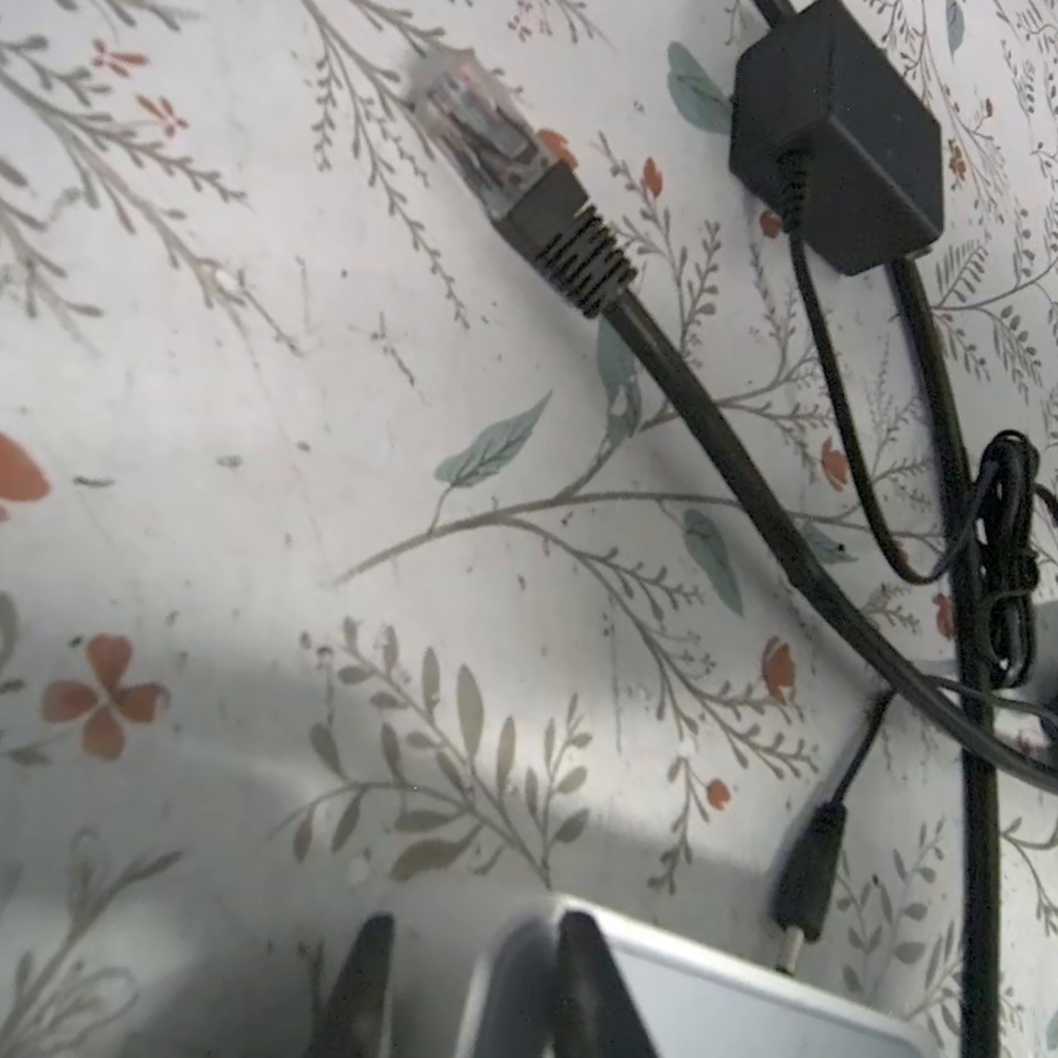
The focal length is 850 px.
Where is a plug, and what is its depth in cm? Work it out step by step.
Position in the image: (839, 142)
Edges: (753, 45), (920, 251)
Size in the image = √((920 − 753)² + (251 − 45)²) = 265 px
Real size ≈ 6.0 cm
Distance from the camera = focal length × real size / size in the image = 850 × 6.0 / 265 = 19.2 cm
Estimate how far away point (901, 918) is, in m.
0.18
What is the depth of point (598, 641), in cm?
14.2
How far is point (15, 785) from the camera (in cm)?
8.7
